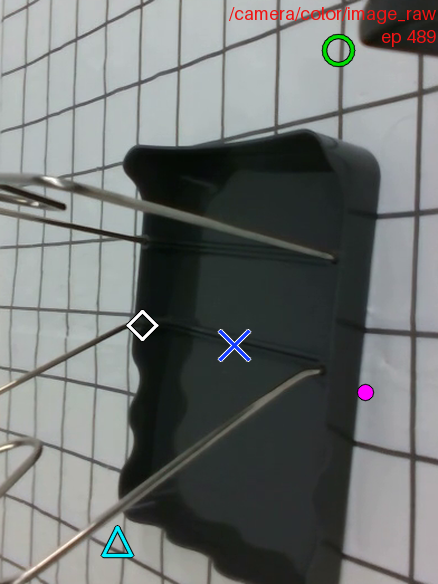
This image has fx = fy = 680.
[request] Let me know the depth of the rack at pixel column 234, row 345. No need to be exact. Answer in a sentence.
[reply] The z-distance from the camera to the rack at pixel column 234, row 345 is 36 cm.
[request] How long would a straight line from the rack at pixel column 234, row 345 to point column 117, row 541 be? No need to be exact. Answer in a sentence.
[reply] Measured point to point, the rack at pixel column 234, row 345 and point column 117, row 541 are 16 cm apart.
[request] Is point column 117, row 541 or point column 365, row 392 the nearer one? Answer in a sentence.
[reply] From the camera's viewpoint, the closer of point column 117, row 541 and point column 365, row 392 is point column 365, row 392.
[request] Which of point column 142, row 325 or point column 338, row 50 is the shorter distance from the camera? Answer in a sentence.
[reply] In the comparison between point column 142, row 325 and point column 338, row 50, the closer to the camera is point column 338, row 50.
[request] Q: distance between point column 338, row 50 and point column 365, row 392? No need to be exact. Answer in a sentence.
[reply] The distance separating point column 338, row 50 and point column 365, row 392 is roughly 16 cm.
